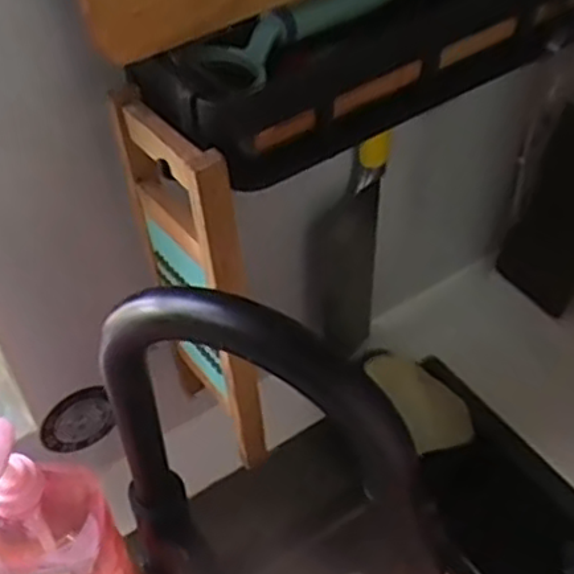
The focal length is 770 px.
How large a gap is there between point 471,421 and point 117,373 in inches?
17.00

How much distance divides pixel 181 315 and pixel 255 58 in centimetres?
19.8

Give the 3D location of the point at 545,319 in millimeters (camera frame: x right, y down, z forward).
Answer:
(271, 37, 835)

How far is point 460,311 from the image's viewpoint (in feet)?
2.732

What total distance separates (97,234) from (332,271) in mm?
258

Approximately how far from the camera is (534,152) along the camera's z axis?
555 millimetres

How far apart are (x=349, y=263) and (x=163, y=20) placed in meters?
0.391

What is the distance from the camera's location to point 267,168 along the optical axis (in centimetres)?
44.0

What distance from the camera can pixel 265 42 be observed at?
48.4 centimetres

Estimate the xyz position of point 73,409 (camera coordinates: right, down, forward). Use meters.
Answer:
(-0.184, 0.106, 0.649)

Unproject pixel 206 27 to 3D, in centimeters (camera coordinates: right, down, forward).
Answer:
(-4.3, -13.4, 41.8)

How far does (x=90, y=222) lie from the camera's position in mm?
572

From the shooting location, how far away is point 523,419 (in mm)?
788

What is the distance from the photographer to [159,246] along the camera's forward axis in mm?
491

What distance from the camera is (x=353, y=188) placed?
0.664 m

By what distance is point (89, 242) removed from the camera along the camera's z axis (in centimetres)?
57.1

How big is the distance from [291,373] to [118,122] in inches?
7.14
